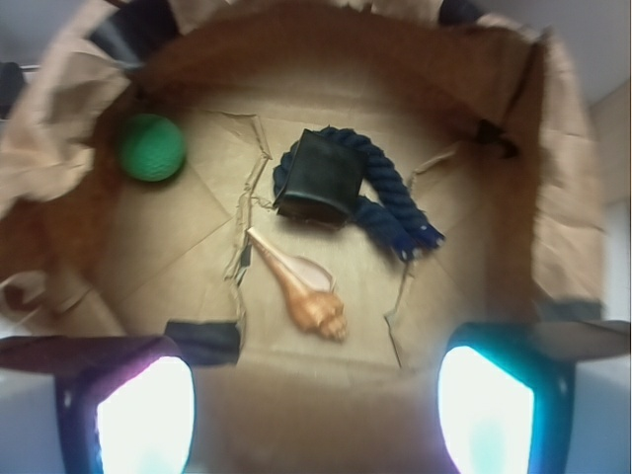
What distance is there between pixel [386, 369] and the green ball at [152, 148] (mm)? 204 millimetres
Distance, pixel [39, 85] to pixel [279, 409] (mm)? 206 millimetres
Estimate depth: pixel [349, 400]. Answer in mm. 199 millimetres
